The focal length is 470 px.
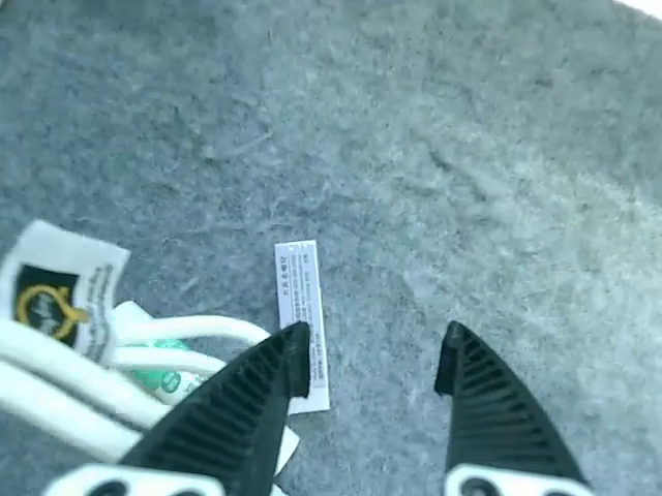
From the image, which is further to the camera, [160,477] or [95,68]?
[95,68]

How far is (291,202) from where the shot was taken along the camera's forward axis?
7.08 inches

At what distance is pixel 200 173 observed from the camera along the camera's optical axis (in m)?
0.18

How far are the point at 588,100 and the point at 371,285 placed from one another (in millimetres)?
111

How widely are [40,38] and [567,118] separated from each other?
212 millimetres

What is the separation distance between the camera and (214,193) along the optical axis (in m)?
0.18

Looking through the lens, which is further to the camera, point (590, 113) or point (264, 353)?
point (590, 113)

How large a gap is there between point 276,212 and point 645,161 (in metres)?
0.14

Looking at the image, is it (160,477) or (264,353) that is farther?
(264,353)

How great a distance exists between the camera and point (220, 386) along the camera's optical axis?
3.93 inches

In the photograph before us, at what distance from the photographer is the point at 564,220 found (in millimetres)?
178

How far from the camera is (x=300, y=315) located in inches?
6.81

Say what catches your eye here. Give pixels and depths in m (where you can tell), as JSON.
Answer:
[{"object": "white label strip", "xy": [300, 281], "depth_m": 0.175}, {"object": "printed tag", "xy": [57, 295]}]

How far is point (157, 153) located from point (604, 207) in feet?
0.57

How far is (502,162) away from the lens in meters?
0.18

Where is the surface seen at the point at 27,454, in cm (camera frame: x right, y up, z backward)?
(-11.8, -7.6, -17.2)

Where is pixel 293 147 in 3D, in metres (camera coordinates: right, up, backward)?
(-0.020, 0.040, -0.182)

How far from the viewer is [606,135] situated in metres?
0.18
